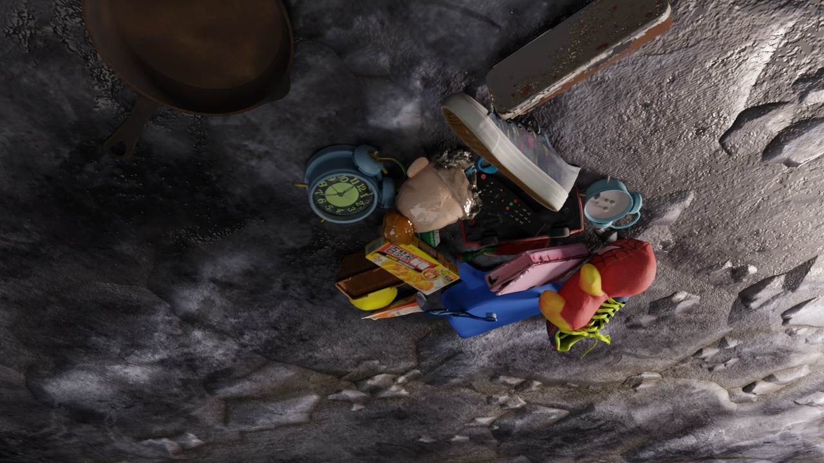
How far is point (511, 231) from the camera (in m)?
0.900
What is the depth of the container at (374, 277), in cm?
103.9
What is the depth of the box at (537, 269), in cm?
97.2
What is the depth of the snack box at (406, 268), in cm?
96.2
